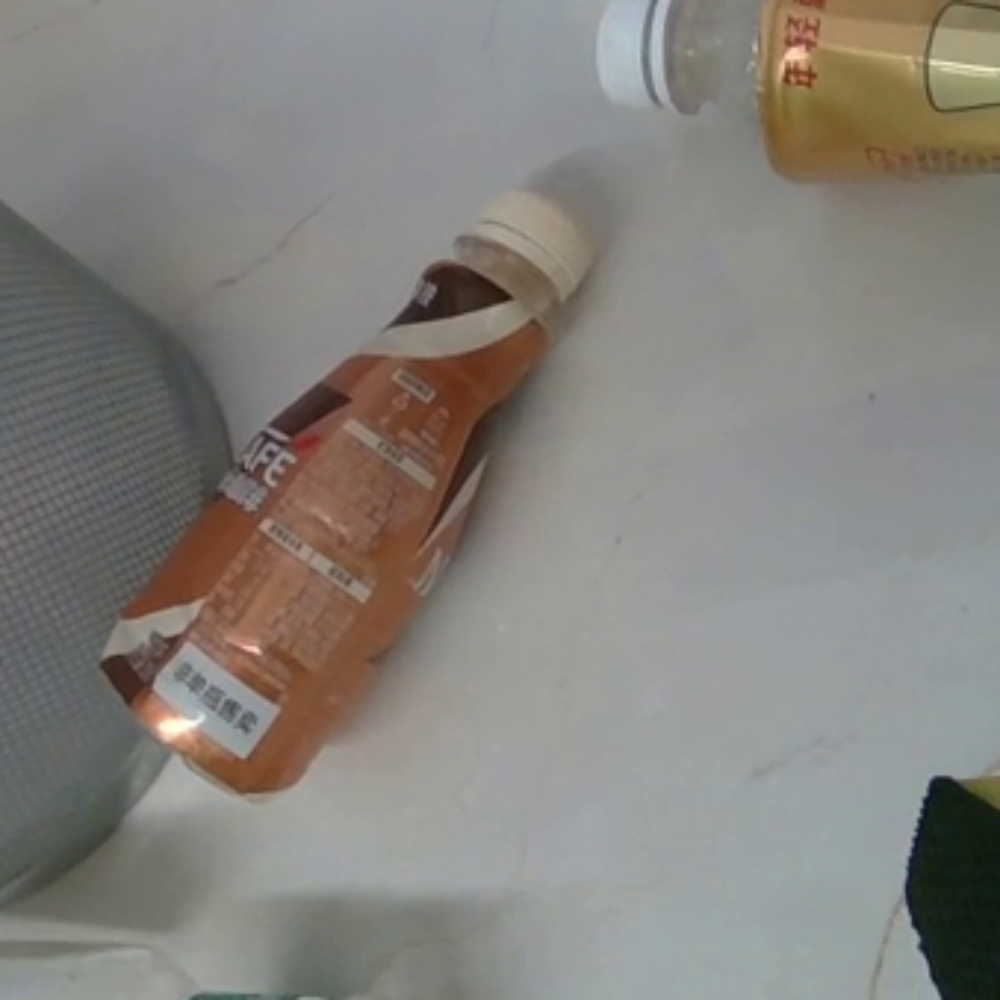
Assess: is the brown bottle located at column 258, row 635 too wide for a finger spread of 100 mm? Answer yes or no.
No
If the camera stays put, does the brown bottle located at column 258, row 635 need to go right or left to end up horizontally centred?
right
